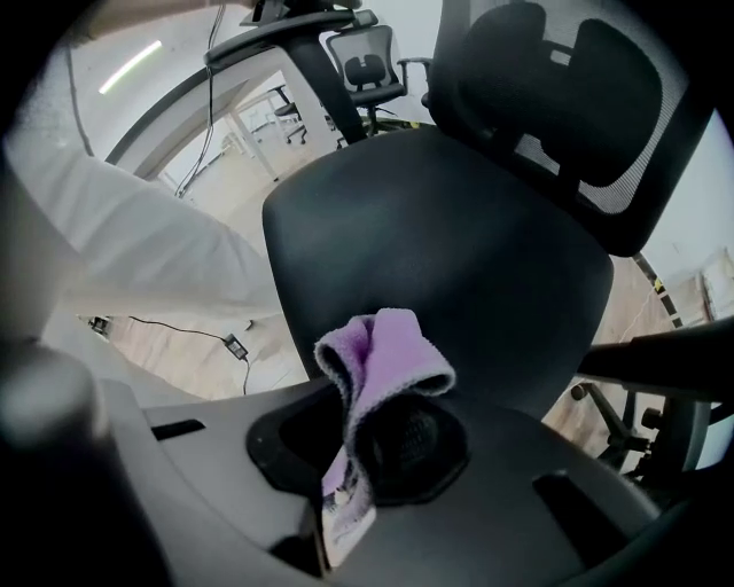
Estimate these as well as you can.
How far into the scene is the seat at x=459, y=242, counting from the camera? 18.3 centimeters or so.
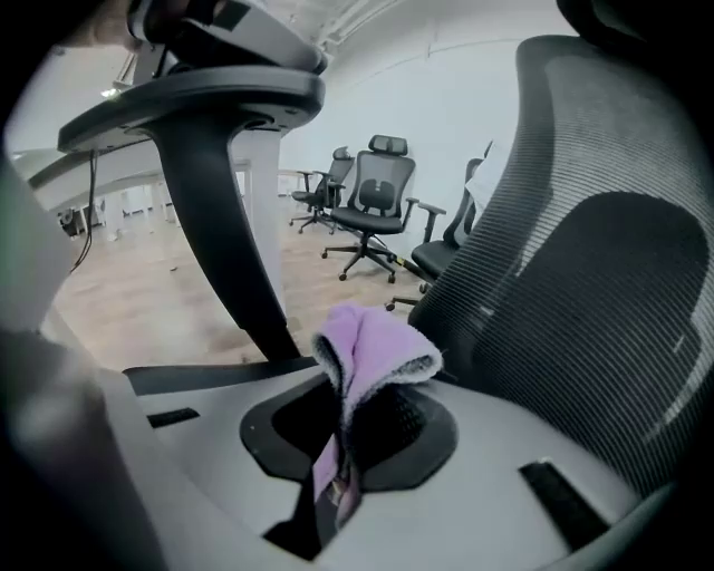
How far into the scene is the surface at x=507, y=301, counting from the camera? 11.0 centimeters or so.
